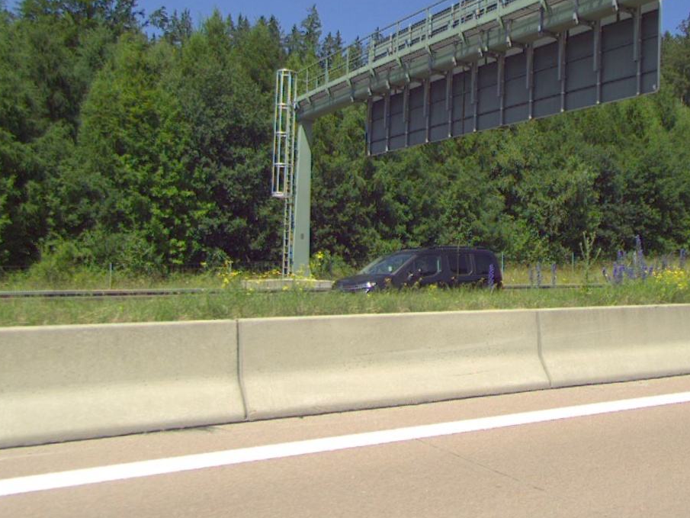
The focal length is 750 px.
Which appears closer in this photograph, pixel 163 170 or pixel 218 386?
pixel 218 386

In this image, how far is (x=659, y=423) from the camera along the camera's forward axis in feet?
20.6

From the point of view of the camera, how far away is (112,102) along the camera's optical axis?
38.3m

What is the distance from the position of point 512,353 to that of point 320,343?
235cm

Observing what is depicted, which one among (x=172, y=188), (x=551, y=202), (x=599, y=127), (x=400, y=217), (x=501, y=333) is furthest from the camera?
(x=599, y=127)

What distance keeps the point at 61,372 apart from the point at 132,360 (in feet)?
1.76

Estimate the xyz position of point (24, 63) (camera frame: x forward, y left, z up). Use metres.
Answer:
(40.05, 17.16, 10.04)

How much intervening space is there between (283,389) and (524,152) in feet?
152

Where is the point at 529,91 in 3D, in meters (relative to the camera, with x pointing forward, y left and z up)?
(20.15, -4.98, 4.36)

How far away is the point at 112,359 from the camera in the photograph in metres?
5.99

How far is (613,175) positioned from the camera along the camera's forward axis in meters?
54.1

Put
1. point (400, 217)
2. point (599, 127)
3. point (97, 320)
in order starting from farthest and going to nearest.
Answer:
point (599, 127) → point (400, 217) → point (97, 320)

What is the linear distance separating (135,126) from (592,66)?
25211mm

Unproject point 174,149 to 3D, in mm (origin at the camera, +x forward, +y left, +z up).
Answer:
(37276, 8477, 5267)

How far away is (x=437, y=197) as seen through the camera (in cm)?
4546

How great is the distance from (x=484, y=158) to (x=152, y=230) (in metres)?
23.2

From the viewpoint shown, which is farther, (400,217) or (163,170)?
(400,217)

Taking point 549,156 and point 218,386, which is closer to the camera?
point 218,386

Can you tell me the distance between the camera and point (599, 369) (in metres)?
8.56

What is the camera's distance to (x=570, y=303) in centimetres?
857

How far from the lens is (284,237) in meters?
37.2

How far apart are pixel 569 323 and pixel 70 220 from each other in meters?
33.0

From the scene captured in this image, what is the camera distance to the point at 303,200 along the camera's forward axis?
101 feet
